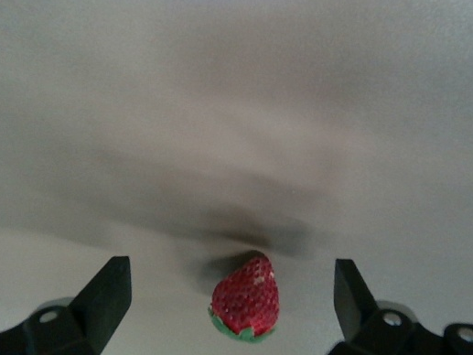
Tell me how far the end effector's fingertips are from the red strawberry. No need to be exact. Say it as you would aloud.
Two centimetres.
